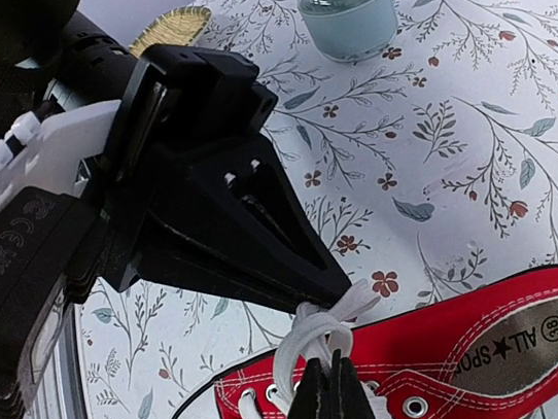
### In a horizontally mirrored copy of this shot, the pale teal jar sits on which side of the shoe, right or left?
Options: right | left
right

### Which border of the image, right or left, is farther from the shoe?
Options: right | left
left

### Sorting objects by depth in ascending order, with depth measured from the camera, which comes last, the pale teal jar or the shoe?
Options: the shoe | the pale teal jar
the pale teal jar

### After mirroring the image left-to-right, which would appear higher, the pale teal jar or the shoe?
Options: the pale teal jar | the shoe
the pale teal jar

